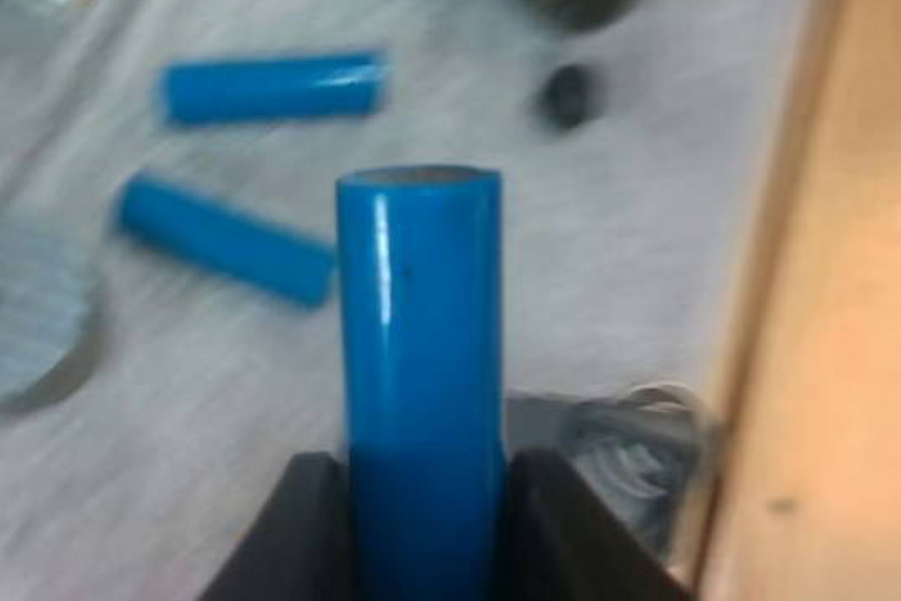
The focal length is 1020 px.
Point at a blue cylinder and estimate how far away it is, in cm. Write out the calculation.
Location: (419, 228)
Endpoints: (347, 384), (502, 382)
Apparent span = sqrt((502 - 347)^2 + (384 - 382)^2) = 155 px
Real span ≈ 1.4 cm
Depth = focal length * real span / apparent span = 1020 * 1.4 / 155 = 9.2 cm
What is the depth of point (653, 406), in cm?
28.5
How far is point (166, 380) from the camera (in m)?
0.28
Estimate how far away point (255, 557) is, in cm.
7.5
